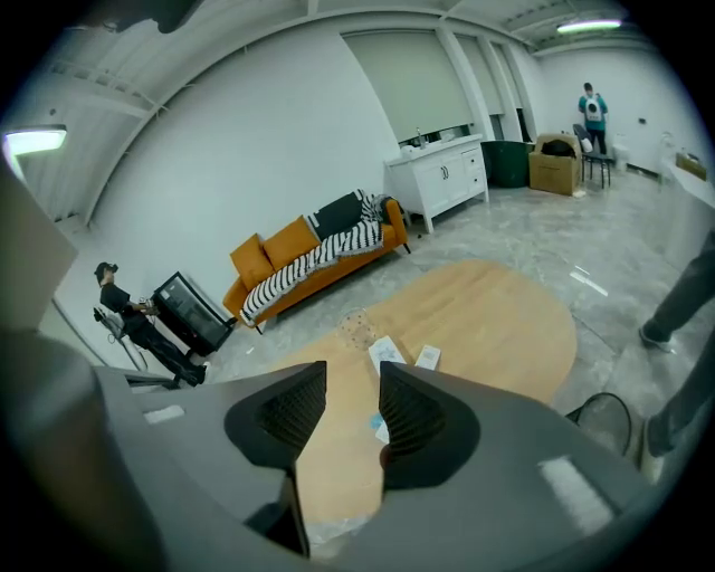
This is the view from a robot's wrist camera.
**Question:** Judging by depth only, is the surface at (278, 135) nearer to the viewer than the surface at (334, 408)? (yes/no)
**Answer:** No

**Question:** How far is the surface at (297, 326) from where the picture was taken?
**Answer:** Roughly 1.43 meters from the viewpoint.

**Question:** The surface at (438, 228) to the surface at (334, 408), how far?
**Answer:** The distance is about 1.82 meters.

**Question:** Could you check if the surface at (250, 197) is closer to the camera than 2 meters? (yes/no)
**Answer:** Yes

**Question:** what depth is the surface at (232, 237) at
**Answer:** About 1.57 meters.

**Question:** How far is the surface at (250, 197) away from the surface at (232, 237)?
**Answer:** Around 0.48 meters.

